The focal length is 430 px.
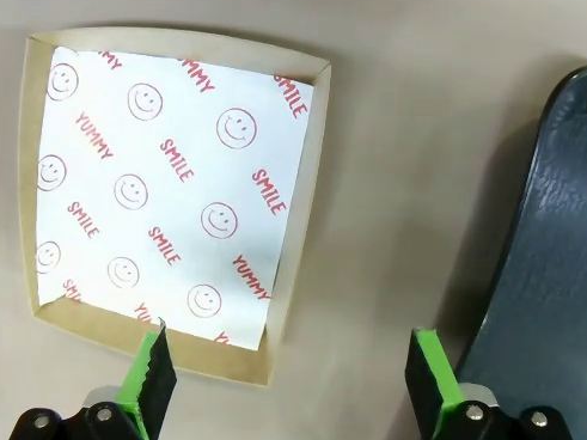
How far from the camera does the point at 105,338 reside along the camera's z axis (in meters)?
0.200

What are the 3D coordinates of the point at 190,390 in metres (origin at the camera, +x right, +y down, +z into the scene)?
(-0.060, 0.100, 0.236)

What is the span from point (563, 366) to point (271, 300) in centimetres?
16.5

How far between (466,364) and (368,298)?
61 mm

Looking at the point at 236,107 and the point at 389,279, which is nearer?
the point at 236,107

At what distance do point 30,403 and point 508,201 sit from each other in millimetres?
344

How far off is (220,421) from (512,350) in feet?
0.565

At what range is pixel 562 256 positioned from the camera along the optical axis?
17.8 cm

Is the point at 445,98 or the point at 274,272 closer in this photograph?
the point at 445,98

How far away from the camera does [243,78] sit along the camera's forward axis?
173mm

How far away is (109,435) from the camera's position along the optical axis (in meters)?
0.081

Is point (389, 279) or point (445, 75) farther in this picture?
point (389, 279)

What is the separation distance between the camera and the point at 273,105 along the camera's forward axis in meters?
0.175

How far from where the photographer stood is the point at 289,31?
16.8cm

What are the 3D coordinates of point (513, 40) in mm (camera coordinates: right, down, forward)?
(94, -77, 158)

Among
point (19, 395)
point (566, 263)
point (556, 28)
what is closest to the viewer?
point (556, 28)

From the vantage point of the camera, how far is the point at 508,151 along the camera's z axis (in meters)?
0.173

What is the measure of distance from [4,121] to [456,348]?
270mm

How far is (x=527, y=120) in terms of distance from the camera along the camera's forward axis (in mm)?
167

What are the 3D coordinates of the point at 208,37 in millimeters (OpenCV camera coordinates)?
(-34, -74, 163)

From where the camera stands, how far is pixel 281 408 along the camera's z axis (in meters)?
0.232

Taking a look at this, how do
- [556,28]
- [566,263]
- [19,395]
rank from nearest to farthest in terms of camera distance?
[556,28] → [566,263] → [19,395]
